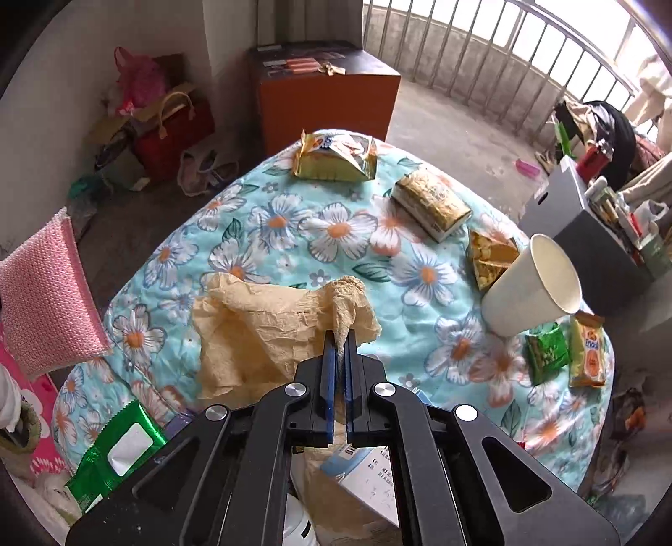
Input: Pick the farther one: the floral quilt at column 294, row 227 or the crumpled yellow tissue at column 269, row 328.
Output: The floral quilt.
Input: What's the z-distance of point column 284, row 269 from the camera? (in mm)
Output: 212 millimeters.
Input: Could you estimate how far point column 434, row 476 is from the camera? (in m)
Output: 0.037 meters.
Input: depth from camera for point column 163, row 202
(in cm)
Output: 84.6 centimeters.
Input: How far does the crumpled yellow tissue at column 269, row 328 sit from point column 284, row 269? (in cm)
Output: 11.0 centimeters.
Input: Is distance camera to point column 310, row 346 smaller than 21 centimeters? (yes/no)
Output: Yes.
